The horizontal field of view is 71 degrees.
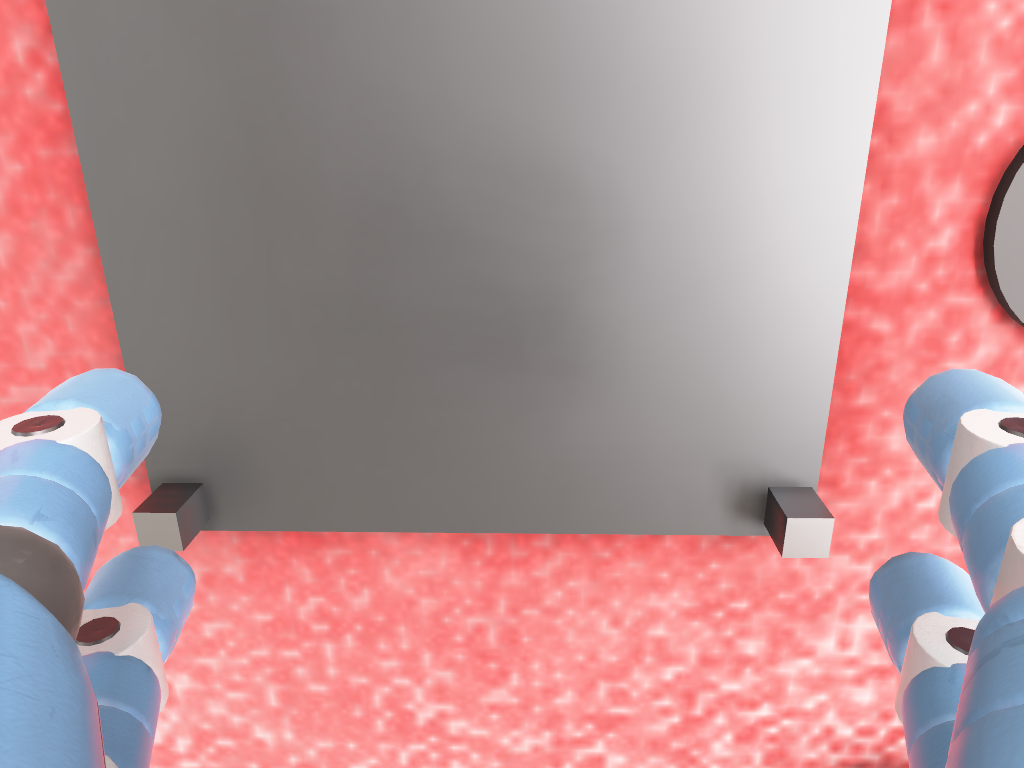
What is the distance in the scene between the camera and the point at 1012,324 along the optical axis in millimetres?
243

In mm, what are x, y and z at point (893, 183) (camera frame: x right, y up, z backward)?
(122, 64, -229)

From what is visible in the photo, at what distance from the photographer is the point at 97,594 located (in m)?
0.126

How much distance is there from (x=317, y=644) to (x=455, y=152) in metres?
0.211

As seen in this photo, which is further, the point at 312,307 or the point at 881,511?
the point at 881,511

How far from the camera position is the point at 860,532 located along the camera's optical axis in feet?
0.898

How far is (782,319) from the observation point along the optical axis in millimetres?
230

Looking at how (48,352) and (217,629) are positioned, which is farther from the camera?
(217,629)

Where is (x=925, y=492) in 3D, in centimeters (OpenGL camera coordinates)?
(15.4, -4.0, -26.7)

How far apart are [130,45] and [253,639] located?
8.97 inches

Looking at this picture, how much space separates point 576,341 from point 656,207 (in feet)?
0.161

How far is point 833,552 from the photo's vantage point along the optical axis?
277 mm

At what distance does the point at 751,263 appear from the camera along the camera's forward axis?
0.225m

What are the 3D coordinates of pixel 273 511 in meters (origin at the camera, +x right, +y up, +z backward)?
(-0.088, -0.047, -0.263)

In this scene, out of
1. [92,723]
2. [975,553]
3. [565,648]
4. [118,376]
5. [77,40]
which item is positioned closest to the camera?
[92,723]

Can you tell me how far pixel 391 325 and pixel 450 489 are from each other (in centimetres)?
6.3

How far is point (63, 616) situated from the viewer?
0.076 m

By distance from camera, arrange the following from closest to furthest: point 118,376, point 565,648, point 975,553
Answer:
point 975,553, point 118,376, point 565,648

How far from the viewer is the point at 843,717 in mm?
305

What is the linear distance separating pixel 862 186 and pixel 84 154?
23.8 centimetres

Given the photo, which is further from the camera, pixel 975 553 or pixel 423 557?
pixel 423 557

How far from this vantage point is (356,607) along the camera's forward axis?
0.969 feet

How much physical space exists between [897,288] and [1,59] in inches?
11.82
